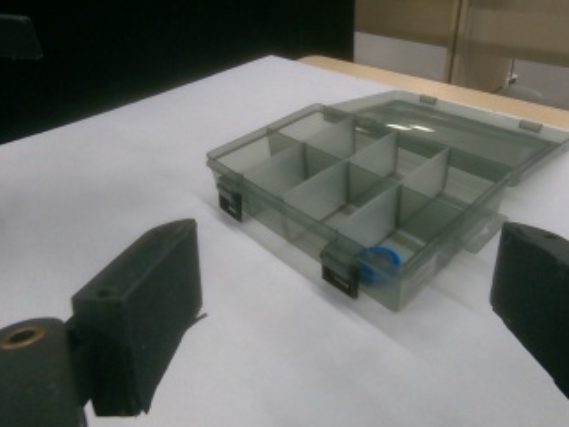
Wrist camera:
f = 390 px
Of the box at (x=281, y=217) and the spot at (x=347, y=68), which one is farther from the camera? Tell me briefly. Looks like the spot at (x=347, y=68).
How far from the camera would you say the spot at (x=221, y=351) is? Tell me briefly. 22.1 cm.
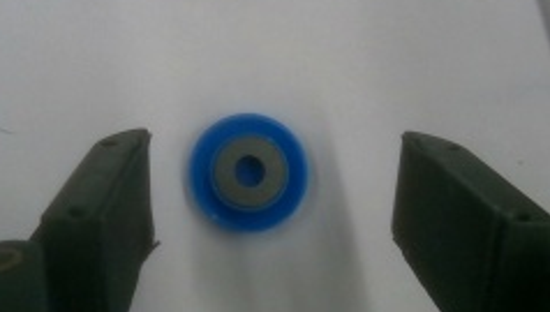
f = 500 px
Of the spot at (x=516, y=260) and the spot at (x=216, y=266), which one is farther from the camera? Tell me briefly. Looks like the spot at (x=216, y=266).
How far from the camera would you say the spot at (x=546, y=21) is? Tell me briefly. 14.8 cm.
